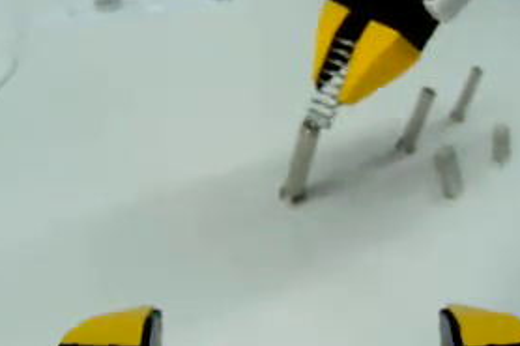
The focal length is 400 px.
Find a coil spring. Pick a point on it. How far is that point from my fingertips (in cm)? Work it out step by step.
Where the fingertips would meet: pixel (306, 312), depth ≈ 11.6 cm
Coil spring: pixel (328, 79), depth ≈ 22.1 cm
Ahead = object depth - fingertip depth = 22.1 - 11.6 = 10.5 cm
Right of the fingertips ≈ 1.5 cm
Down from the fingertips ≈ -8.5 cm
Total distance = √(ahead² + right² + down²) = √(10.5² + 1.5² + (-8.5)²) = 13.6 cm
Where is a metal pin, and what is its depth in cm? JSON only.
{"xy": [406, 144], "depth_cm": 31.9}
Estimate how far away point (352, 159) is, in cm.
30.1
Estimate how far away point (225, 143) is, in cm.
28.7
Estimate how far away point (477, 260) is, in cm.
23.8
